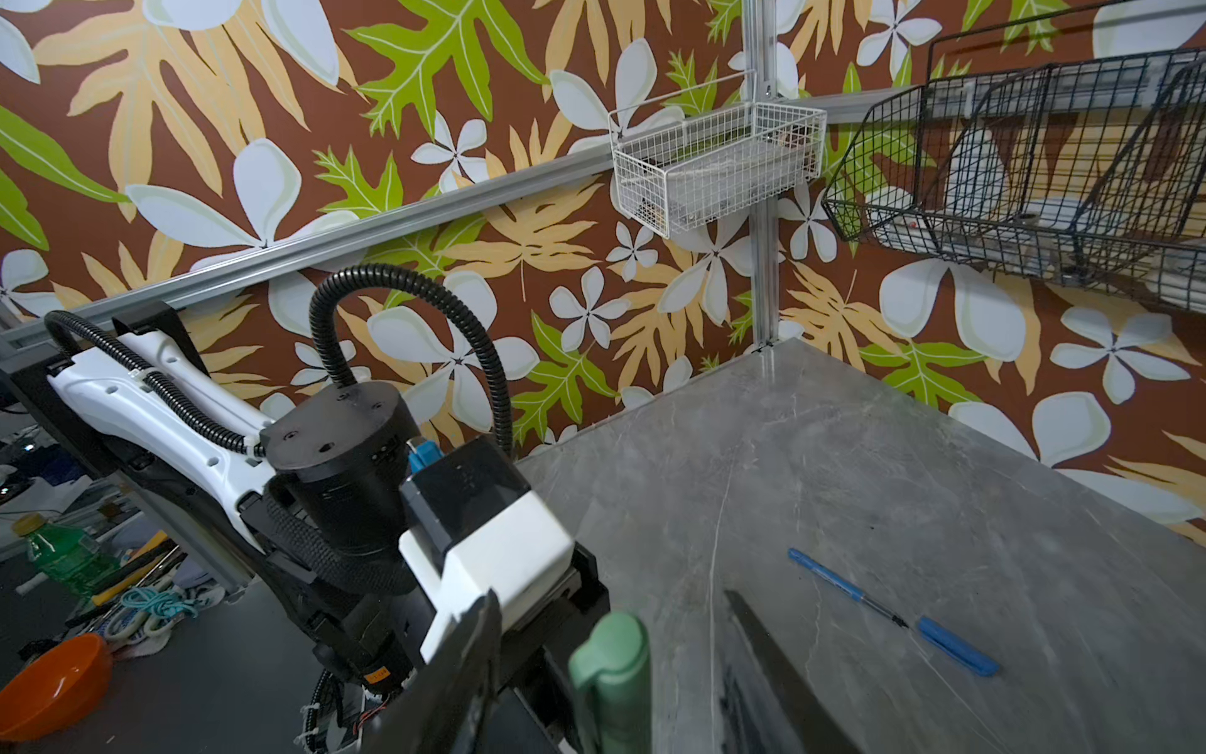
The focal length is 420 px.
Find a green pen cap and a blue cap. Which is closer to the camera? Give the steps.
Green pen cap: at (613, 672), depth ~ 8.2 cm
Blue cap: at (955, 646), depth ~ 38.5 cm
Comparison: 8.2 < 38.5
Answer: green pen cap
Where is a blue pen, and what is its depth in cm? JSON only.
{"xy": [843, 586], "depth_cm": 45.1}
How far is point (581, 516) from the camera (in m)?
0.62
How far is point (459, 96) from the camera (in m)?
0.54
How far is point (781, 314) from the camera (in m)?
0.87
